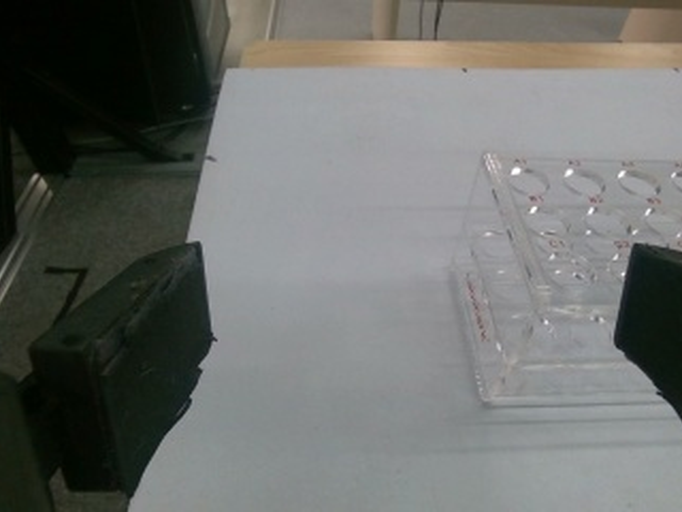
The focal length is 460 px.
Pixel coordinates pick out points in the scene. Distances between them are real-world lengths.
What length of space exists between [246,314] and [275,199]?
83mm

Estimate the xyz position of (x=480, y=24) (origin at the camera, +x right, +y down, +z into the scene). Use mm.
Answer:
(639, -1057, 2075)

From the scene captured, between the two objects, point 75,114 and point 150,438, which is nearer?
point 150,438

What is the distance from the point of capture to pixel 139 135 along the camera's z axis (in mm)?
1350

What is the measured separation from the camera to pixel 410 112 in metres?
0.35

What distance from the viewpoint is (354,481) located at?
0.568 ft

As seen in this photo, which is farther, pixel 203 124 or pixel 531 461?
pixel 203 124

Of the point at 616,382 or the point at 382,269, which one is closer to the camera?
the point at 616,382

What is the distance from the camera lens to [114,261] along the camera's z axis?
3.765ft

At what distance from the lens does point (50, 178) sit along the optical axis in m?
1.35

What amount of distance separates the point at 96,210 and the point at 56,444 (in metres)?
1.36

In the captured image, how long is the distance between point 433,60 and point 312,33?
1779mm

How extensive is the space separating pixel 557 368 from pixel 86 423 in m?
0.19

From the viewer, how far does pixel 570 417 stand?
0.624 ft

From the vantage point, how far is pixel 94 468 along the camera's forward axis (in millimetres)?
64

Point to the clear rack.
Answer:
[572, 265]

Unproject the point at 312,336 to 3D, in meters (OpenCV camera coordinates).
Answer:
(-0.013, 0.037, 0.216)

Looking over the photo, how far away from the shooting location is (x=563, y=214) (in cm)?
17.2
